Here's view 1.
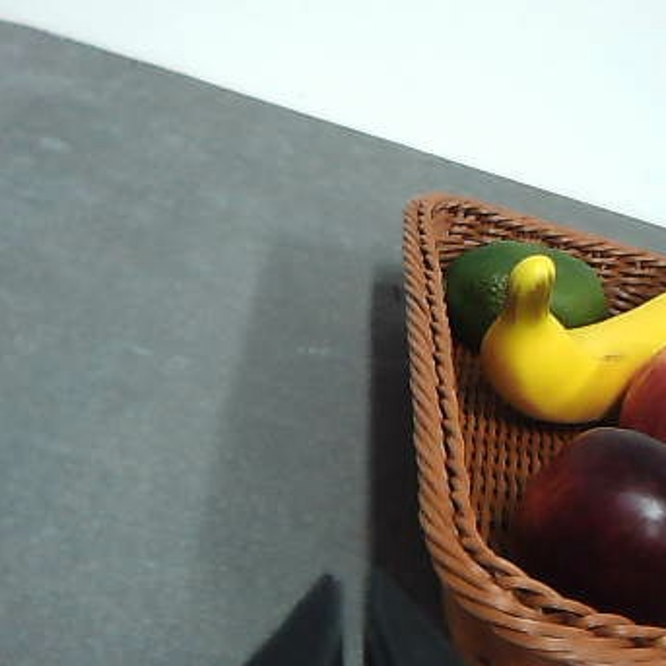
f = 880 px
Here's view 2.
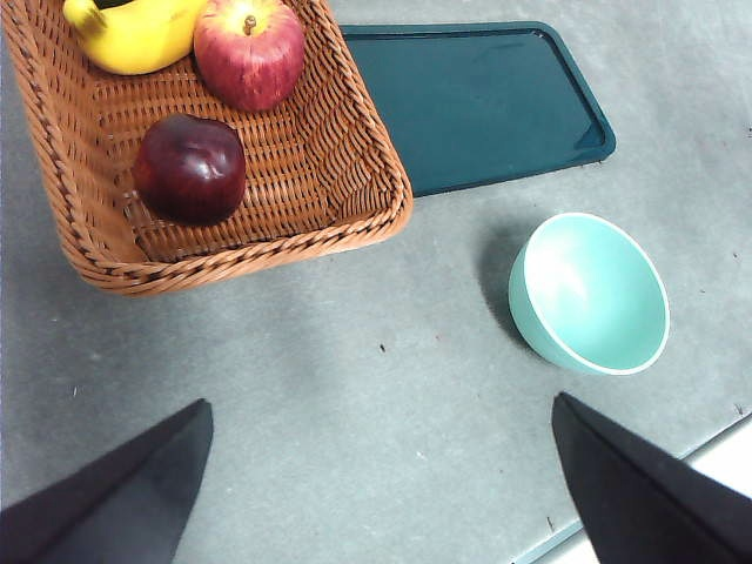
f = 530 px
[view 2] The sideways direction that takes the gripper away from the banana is right.
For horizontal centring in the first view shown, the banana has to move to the left.
